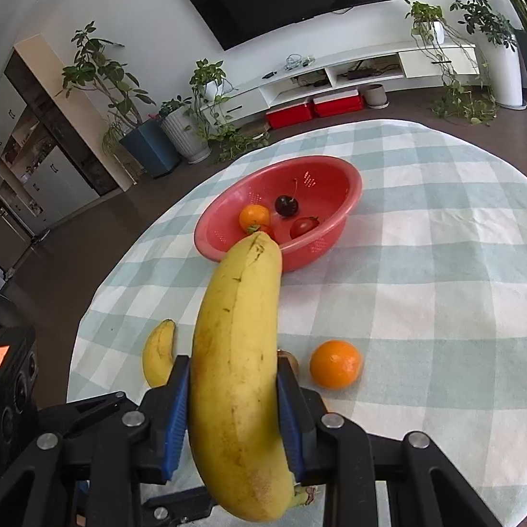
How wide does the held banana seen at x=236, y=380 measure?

32 mm

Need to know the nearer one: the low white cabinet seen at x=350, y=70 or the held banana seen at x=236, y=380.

the held banana

